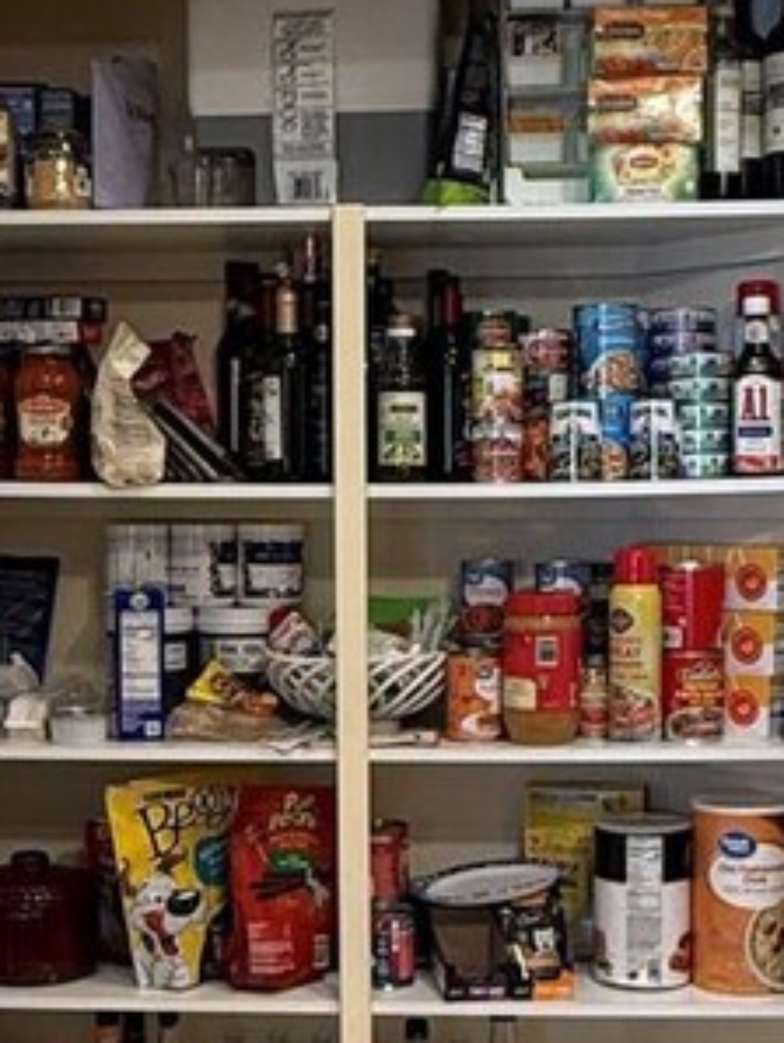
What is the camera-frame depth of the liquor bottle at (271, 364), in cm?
214.6
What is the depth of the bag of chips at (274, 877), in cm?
220.1
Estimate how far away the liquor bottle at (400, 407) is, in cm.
211.3
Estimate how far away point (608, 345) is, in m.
2.127
